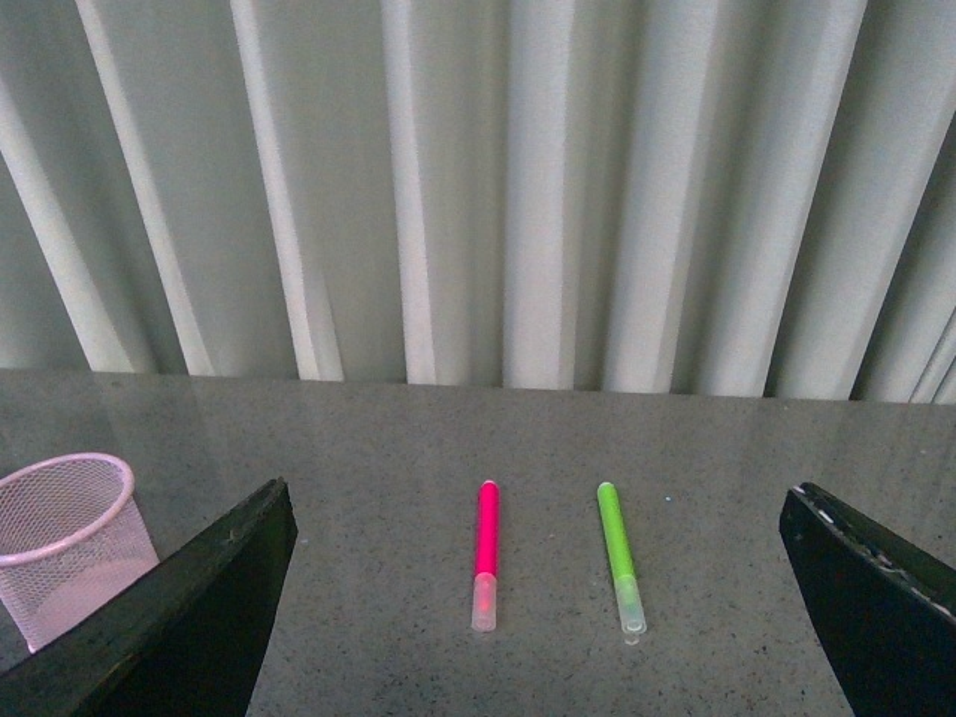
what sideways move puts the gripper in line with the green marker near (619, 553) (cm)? 9.1 cm right
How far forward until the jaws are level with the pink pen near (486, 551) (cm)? 22.5 cm
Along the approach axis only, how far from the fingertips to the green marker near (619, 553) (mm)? 224 mm
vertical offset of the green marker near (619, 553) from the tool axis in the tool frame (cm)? 25.8 cm down
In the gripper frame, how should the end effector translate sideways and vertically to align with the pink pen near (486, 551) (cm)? 0.3 cm left; 25.7 cm down
